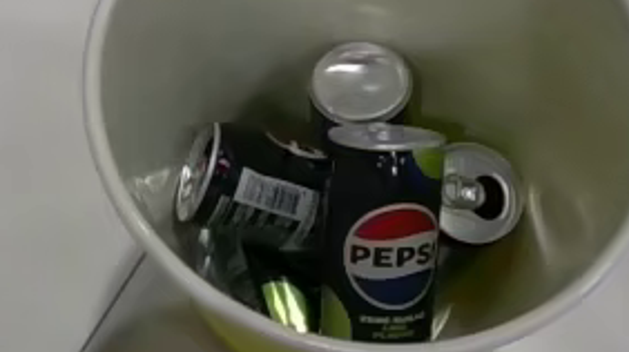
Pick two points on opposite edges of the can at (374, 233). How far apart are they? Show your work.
Physical size ≈ 4.8 cm
Endpoints: (326, 230), (438, 237)
Apparent size = sqrt((438 - 326)^2 + (237 - 230)^2) = 112 px
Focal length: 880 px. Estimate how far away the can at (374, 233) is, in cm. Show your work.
Depth = focal length * physical size / apparent size = 880 * 4.8 / 112 = 37.7 cm
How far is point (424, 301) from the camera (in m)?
0.377
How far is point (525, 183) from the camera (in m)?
0.416
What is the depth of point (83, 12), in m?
0.567
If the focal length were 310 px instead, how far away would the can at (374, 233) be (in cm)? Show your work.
Depth = focal length * physical size / apparent size = 310 * 4.8 / 112 = 13.3 cm
